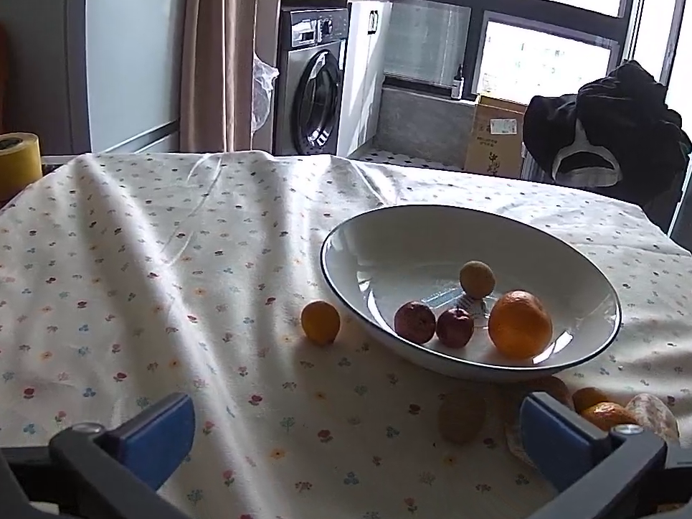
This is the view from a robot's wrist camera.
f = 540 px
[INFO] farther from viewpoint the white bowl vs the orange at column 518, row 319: the white bowl
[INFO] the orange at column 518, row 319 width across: 4 centimetres
